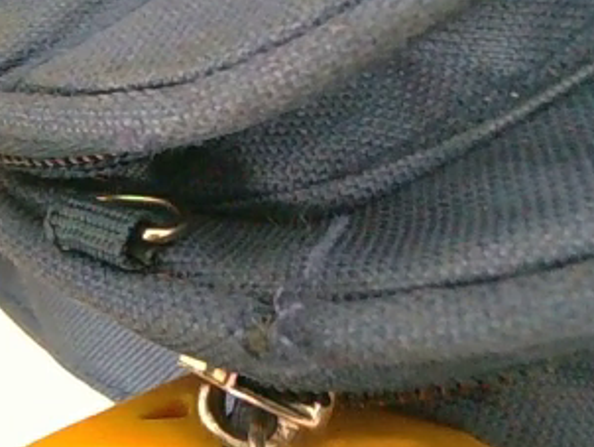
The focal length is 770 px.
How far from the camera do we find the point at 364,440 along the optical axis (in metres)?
0.076

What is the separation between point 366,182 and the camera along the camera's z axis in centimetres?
8.9

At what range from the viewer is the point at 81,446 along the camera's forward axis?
0.074 meters

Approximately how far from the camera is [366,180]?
0.292 feet

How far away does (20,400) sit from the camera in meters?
0.235

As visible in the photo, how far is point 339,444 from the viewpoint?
0.249 ft
